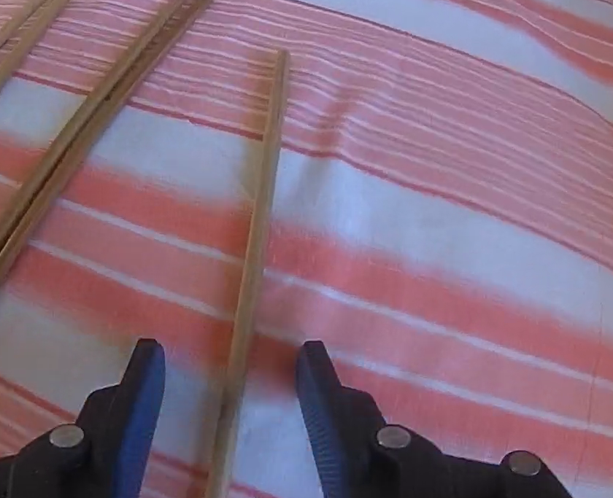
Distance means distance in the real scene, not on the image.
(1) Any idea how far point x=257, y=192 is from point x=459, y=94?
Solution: 9.7 cm
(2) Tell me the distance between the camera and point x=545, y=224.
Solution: 15.5 cm
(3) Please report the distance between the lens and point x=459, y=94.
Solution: 17.2 cm
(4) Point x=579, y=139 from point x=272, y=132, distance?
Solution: 14.0 cm
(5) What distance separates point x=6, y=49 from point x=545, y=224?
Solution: 24.0 cm
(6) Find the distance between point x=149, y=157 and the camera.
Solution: 14.5 cm
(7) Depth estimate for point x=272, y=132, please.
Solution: 15.4 cm
